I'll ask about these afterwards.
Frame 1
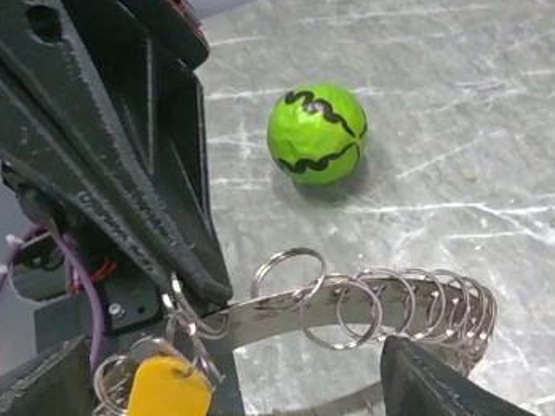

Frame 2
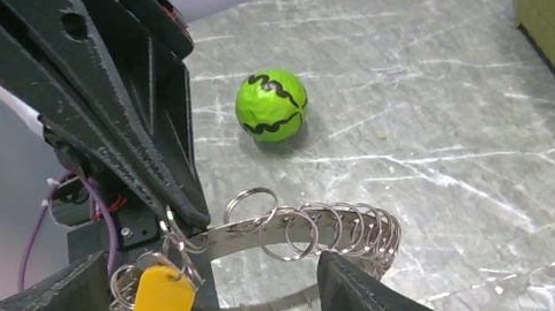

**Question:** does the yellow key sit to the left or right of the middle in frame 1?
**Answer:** left

